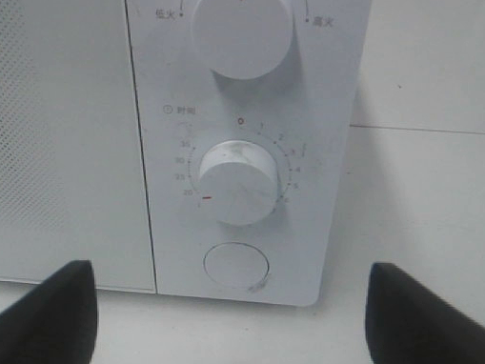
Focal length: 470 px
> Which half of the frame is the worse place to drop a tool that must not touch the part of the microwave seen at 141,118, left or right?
left
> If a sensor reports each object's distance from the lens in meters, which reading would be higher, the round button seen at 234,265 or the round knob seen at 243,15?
the round button
